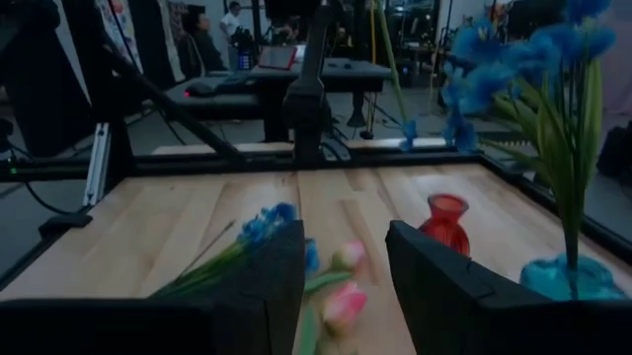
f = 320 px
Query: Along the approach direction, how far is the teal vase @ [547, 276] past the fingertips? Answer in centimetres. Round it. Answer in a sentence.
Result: The along-axis distance from the fingertips to the teal vase @ [547, 276] works out to 11 cm.
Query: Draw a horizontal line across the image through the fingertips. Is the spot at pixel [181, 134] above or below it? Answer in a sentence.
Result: In the image, the spot at pixel [181, 134] is above the fingertips.
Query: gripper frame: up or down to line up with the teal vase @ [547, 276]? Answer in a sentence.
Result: For pointing at the teal vase @ [547, 276], the required vertical shift in the gripper frame is down.
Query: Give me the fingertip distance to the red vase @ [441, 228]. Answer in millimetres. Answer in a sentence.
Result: The straight-line distance between the gripper tips and the red vase @ [441, 228] is 225 mm.
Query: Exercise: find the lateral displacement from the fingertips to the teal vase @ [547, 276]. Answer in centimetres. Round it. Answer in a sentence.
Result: Taken left-right from the claw, the teal vase @ [547, 276] is located 17 cm to the right.
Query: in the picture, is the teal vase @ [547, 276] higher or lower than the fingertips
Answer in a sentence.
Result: The teal vase @ [547, 276] is lower in the picture.
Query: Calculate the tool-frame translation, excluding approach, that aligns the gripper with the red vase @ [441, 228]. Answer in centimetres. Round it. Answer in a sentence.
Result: To line the gripper up with the red vase @ [441, 228] in its own frame, it should move 11 cm to the right and 10 cm down.
